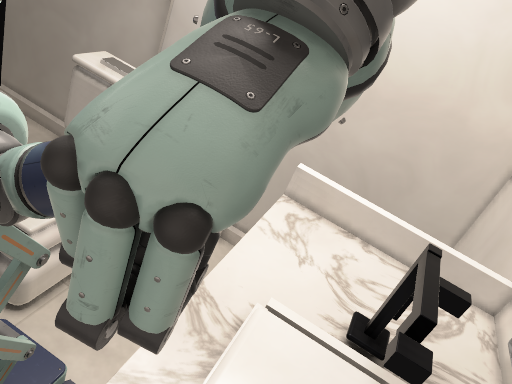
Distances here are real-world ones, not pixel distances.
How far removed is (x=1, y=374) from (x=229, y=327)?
0.717 m

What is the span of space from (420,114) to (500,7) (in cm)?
51.7

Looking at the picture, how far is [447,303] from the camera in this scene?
94.9 cm

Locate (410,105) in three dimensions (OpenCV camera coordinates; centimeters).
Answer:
(72.2, -40.4, 198.9)

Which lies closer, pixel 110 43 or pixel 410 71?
pixel 410 71

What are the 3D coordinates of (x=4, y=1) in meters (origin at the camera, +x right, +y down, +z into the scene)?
(-1.146, -0.868, 1.940)

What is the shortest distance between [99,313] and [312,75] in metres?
0.105

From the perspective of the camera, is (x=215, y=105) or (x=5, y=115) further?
(x=5, y=115)

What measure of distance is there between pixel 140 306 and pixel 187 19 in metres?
2.265

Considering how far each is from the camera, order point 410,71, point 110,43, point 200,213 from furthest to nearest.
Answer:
point 110,43
point 410,71
point 200,213

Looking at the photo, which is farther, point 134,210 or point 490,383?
point 490,383

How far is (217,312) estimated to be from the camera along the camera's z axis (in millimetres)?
949

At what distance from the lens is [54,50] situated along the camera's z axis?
2.708 metres

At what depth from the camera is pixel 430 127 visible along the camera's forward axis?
1.989 m

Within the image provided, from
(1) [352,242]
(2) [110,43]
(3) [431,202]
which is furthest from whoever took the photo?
(2) [110,43]

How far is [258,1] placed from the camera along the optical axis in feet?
0.522

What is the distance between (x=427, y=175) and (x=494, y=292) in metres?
0.849

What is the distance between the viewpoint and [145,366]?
782 millimetres

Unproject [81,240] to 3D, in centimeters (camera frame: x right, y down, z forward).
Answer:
(-5.1, 1.4, 12.3)

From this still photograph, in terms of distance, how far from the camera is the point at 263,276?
43.48 inches

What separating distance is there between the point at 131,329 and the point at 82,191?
48mm

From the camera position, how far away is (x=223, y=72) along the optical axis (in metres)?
0.135

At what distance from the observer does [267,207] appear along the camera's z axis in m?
2.499
